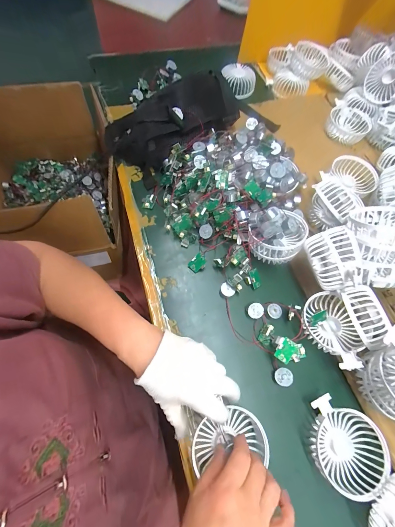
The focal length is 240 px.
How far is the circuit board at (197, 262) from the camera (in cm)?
38.8
